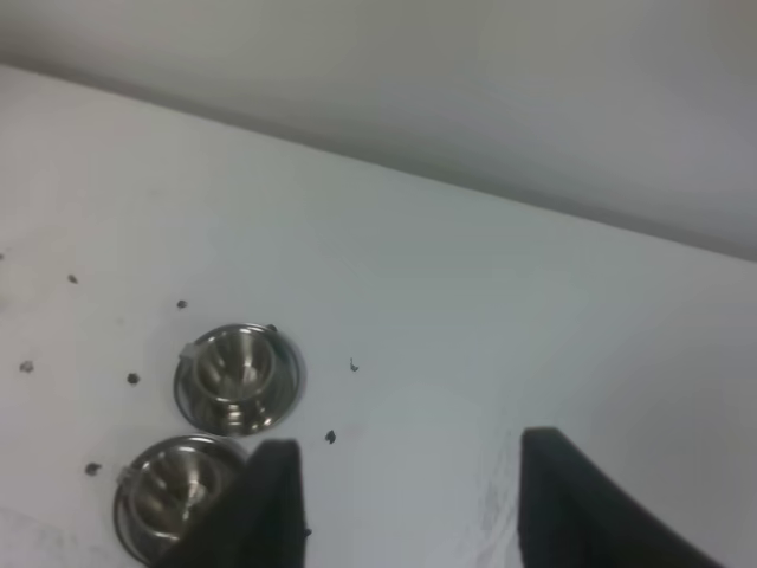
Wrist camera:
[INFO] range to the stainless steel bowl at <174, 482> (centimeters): 48.2
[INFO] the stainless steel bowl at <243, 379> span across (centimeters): 9.4
